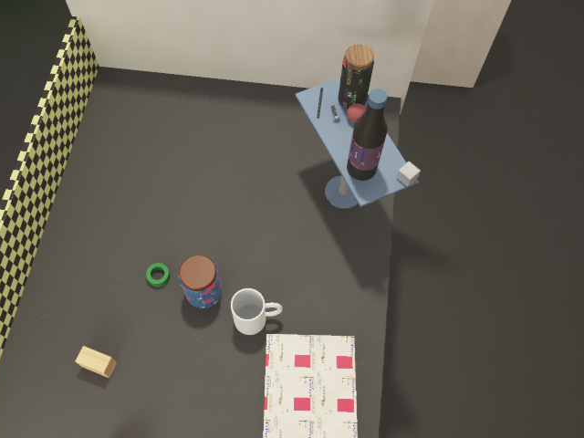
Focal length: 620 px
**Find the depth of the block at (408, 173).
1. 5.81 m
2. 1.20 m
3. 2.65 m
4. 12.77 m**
2.

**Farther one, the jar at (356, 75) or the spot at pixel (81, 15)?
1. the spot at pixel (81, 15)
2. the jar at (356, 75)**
1.

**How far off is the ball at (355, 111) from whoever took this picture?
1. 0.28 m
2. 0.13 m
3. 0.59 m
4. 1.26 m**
4.

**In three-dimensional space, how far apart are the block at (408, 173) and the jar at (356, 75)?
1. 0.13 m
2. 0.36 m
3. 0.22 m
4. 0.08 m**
3.

